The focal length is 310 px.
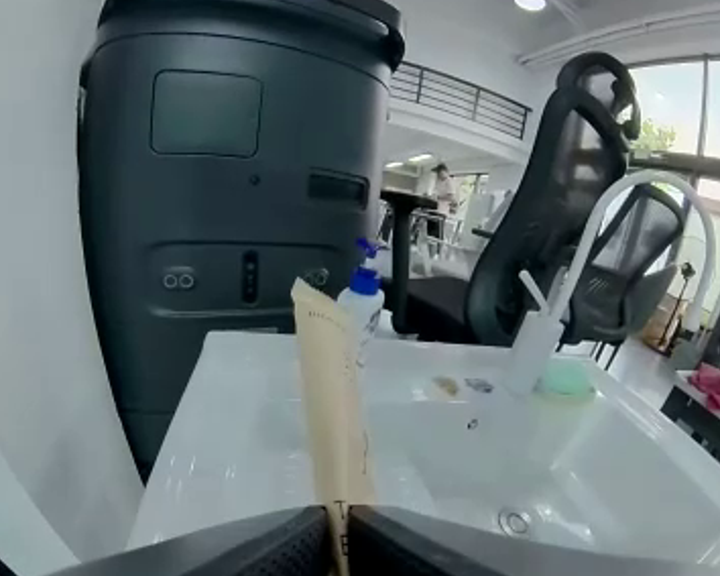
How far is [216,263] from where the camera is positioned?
45.4cm

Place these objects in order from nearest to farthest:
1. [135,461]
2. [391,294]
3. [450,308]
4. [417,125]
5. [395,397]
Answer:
[395,397] → [135,461] → [450,308] → [391,294] → [417,125]

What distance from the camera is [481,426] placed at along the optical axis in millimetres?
369

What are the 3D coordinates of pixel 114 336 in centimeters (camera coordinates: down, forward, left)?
(6.2, 40.5, 39.6)

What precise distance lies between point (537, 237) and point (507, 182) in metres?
6.119

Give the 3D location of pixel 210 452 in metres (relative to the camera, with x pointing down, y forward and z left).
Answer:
(0.128, 0.202, 0.120)

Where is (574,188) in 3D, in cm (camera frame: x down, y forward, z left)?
(-24.5, 64.1, -48.6)

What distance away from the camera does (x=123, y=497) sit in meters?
0.354

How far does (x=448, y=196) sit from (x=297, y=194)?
506.8 cm

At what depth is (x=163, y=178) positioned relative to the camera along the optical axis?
38.7cm

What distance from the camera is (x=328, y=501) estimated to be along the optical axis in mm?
90

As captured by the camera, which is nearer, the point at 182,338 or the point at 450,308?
the point at 182,338

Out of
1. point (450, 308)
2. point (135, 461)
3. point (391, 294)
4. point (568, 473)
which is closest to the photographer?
point (568, 473)

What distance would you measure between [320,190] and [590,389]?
543 mm

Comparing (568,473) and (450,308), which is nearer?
(568,473)

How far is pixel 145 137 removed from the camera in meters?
0.361

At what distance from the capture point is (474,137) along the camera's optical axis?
18.033 ft

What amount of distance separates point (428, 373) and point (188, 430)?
0.304 metres

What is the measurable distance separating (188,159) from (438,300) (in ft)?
2.245

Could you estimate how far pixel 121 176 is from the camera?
0.359 meters

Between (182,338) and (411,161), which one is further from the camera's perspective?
(411,161)

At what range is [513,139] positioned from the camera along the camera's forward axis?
5623mm

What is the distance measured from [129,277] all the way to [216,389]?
26.7 centimetres
